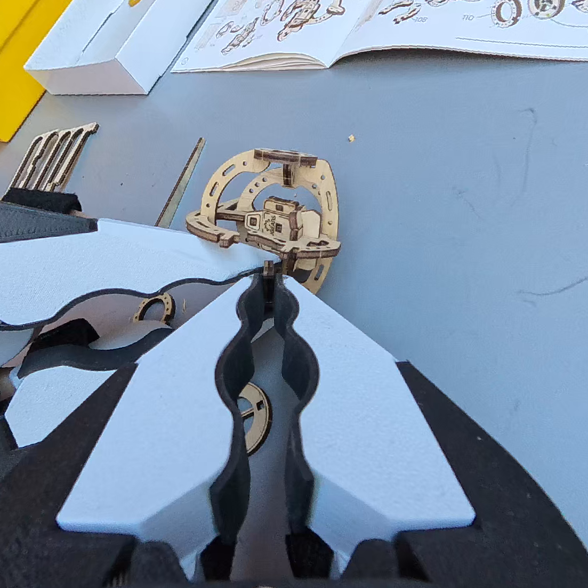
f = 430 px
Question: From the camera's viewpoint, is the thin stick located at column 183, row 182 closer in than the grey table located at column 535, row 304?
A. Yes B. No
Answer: B.

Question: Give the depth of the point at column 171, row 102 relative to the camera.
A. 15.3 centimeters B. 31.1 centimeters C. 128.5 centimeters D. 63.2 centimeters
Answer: B.

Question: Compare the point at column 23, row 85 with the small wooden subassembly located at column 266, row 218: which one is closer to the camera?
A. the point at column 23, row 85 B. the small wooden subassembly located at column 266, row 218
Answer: B.

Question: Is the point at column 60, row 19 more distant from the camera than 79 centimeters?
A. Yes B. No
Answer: B.

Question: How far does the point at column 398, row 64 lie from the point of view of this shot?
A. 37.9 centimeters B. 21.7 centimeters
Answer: B.

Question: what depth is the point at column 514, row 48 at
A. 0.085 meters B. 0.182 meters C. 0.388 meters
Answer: B.

